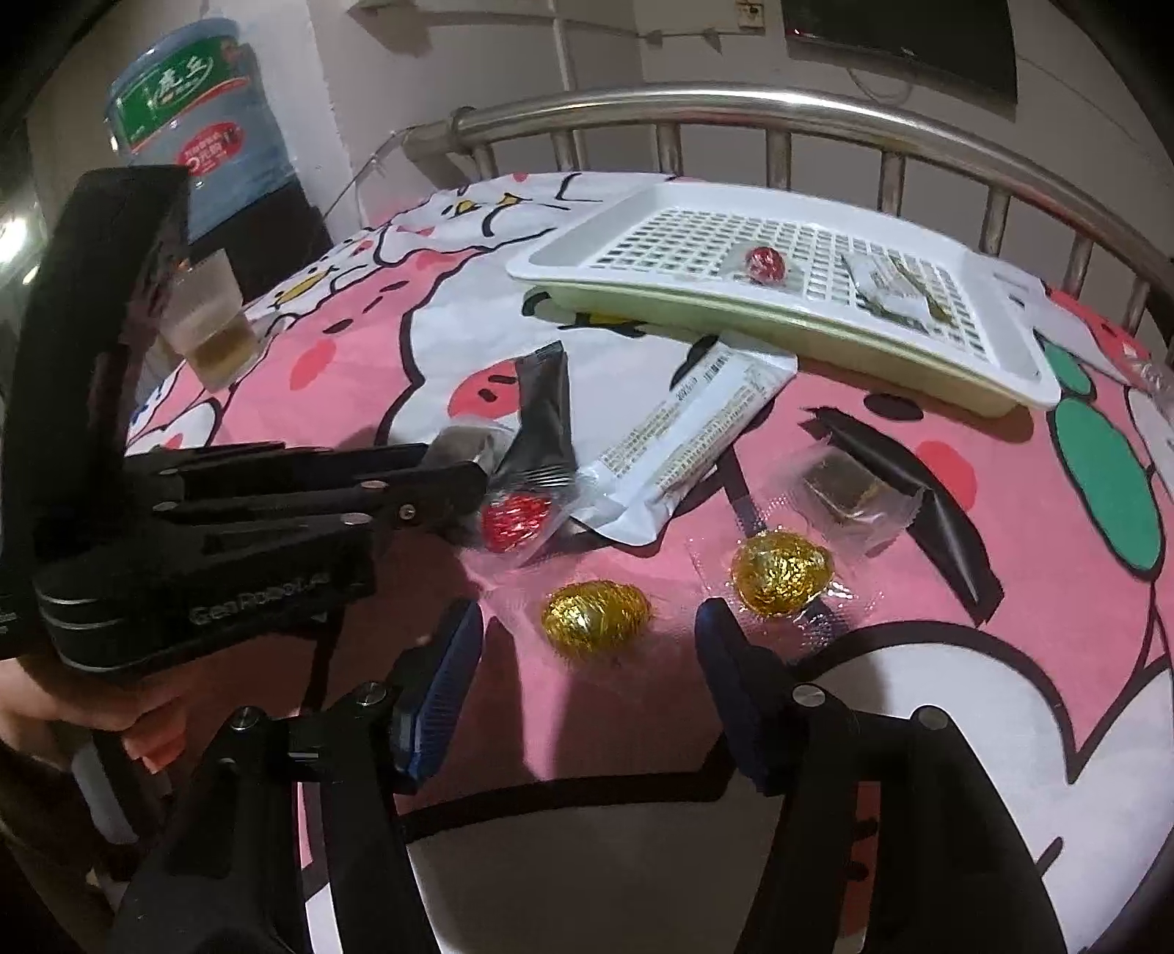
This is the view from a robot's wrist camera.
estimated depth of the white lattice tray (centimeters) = 27.0
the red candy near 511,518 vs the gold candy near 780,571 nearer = gold candy
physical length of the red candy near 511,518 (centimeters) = 2.5
